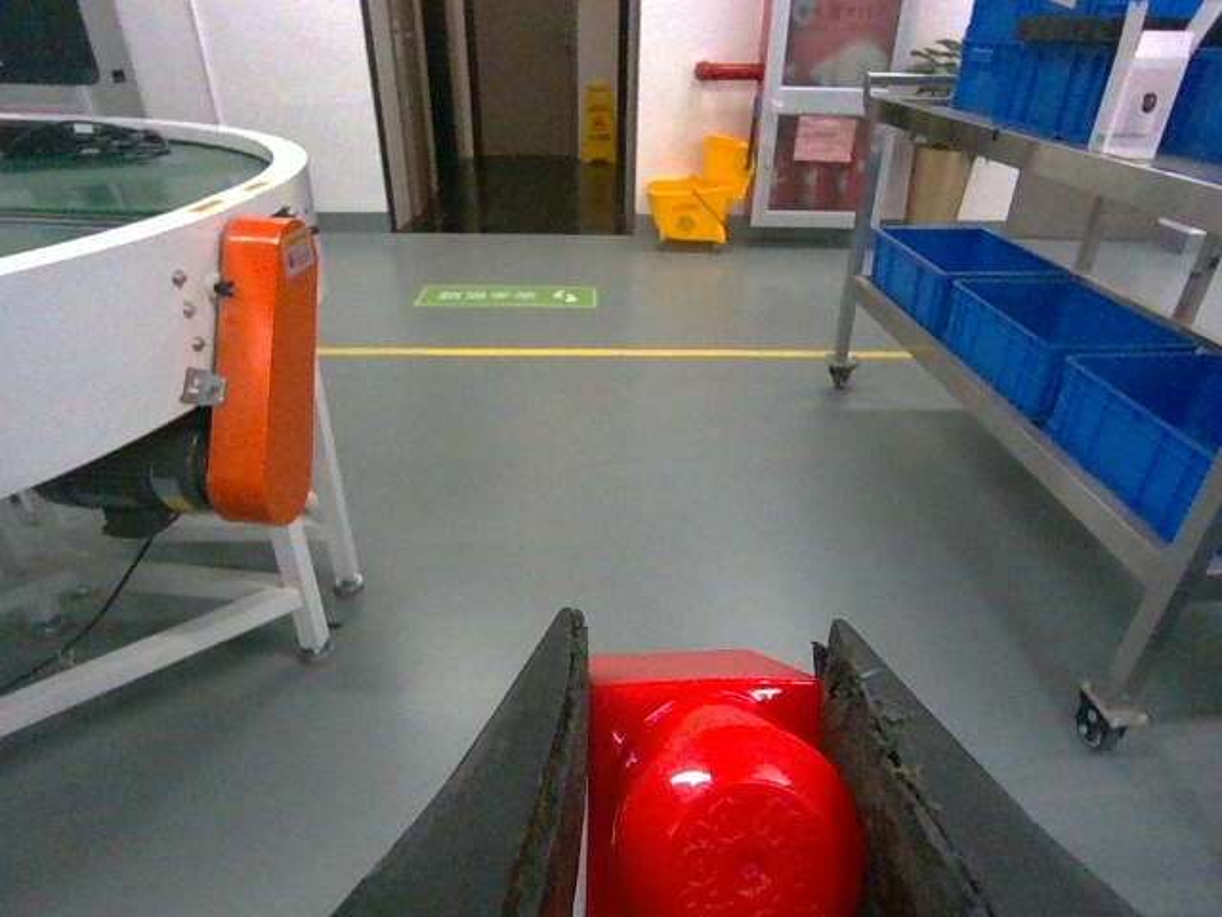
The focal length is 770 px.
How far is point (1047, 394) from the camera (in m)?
1.513
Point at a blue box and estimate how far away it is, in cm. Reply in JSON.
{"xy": [919, 258], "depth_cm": 200.8}
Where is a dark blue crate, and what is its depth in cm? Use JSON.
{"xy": [1138, 419], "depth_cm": 125.9}
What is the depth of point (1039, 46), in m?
1.655
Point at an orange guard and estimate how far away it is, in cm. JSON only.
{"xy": [260, 457], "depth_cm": 106.8}
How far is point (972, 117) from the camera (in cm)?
186.1
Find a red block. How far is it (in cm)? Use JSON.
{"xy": [722, 812], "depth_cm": 7.3}
